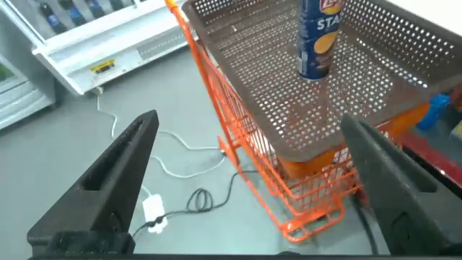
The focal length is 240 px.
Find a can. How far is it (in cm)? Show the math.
Pixel: (318, 37)
Opposite edges: (297, 38), (335, 40)
Apparent size = √((335 - 297)² + (40 - 38)²) = 38 px
Real size ≈ 6.0 cm
Depth = focal length × real size / apparent size = 240 × 6.0 / 38 = 37.9 cm
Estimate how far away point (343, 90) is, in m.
0.452
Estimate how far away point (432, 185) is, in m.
0.081
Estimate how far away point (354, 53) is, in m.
0.497
